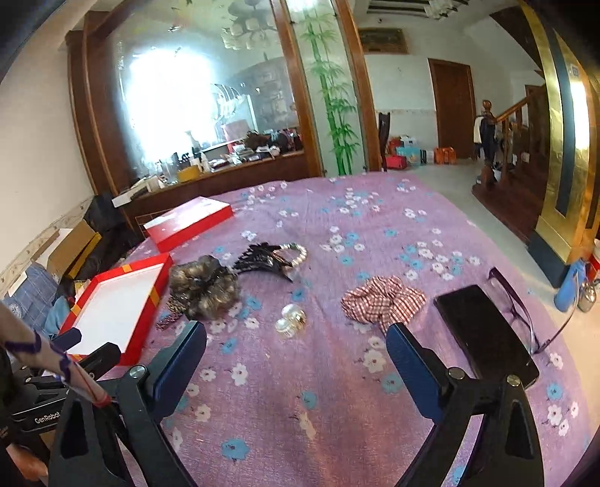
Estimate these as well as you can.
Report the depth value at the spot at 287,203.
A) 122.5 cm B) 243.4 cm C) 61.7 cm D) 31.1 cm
C) 61.7 cm
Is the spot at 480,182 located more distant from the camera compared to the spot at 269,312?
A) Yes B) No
A) Yes
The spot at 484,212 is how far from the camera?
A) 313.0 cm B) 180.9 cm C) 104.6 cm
B) 180.9 cm
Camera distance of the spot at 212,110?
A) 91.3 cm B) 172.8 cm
A) 91.3 cm
